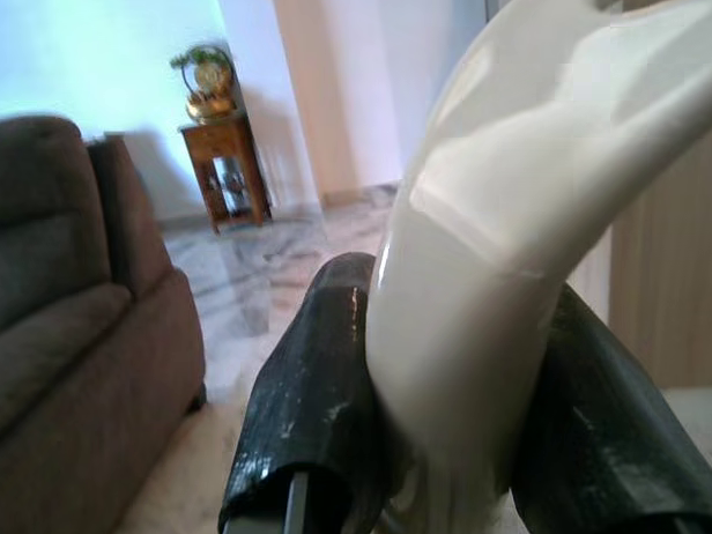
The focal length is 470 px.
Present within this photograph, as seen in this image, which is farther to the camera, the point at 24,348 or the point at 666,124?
the point at 24,348

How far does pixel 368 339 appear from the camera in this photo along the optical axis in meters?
0.062

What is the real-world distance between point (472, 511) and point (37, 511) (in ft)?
3.569

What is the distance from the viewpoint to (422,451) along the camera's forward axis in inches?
2.42

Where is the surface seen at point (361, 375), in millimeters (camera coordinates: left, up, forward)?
(-1, -14, 61)

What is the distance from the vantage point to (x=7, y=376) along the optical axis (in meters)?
0.855

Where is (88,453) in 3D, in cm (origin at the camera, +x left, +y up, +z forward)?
(54.5, -38.0, 95.0)

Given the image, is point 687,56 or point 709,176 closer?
point 687,56

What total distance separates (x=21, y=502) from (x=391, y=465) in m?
1.073

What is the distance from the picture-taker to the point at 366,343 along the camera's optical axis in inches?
2.44

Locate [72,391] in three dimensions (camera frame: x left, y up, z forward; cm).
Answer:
(56.5, -24.7, 92.7)

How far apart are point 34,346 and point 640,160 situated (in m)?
1.080

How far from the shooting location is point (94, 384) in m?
0.970

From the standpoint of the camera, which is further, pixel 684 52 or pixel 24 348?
pixel 24 348

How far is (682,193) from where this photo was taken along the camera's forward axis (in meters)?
0.979

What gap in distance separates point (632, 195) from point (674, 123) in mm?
12

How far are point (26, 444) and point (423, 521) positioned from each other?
104.2 centimetres

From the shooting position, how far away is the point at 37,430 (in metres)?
0.871

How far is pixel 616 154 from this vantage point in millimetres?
62

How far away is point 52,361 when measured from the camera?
0.902m

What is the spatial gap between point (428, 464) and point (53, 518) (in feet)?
3.636
